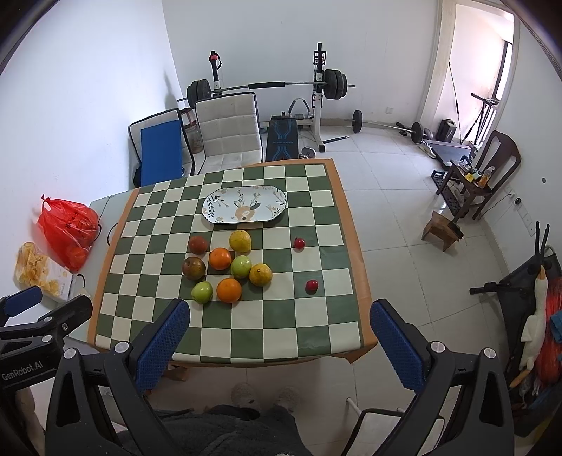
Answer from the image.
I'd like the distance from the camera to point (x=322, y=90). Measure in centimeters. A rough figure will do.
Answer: 172 centimeters
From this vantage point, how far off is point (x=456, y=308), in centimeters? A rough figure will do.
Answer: 110 centimeters
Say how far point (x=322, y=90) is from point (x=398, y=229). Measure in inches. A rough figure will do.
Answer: 58 inches
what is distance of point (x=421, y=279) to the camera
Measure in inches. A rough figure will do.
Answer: 49 inches
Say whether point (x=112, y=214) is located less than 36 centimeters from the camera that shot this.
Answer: No
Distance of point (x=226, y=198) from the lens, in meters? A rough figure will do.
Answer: 0.72 meters
